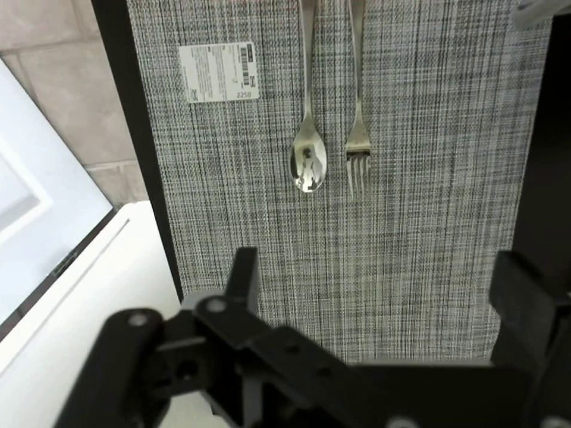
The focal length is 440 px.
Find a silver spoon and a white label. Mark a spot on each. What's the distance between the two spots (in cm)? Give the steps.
Silver spoon: pixel (308, 150), depth ~ 38.4 cm
White label: pixel (219, 66), depth ~ 35.6 cm
Offset in the image plane ~ 9.9 cm
Depth offset = 38.4 - 35.6 = 2.8 cm
Total distance = sqrt(offset in the image plane**2 + depth offset**2) = sqrt(9.9**2 + 2.8**2) = 10.3 cm
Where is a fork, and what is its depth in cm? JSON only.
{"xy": [359, 141], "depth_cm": 37.9}
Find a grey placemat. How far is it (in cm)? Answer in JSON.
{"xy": [377, 263], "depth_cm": 43.5}
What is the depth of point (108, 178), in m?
1.23
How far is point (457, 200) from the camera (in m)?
0.41
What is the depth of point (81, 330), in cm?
80.5
